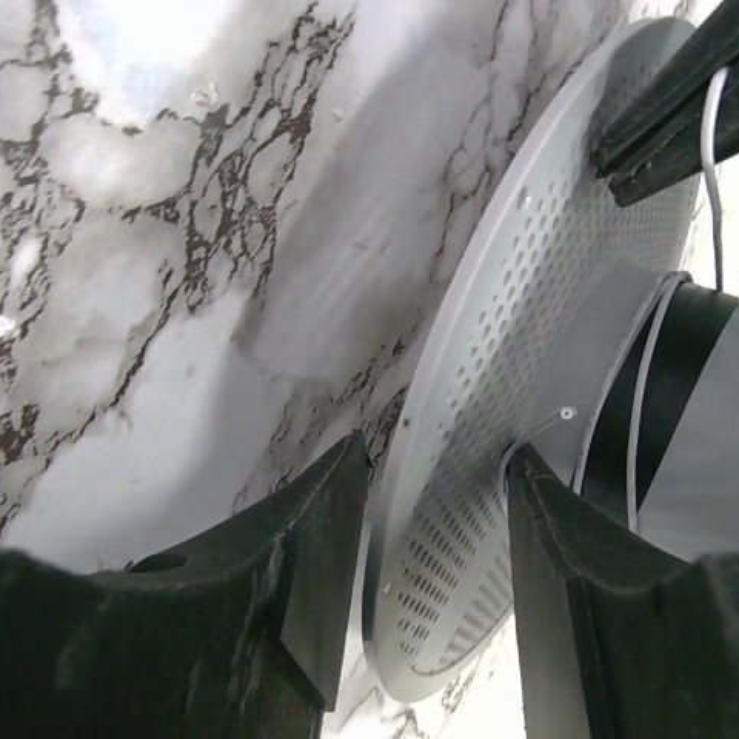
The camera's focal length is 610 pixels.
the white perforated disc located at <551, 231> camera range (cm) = 11.7
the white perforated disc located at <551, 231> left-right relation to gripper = right
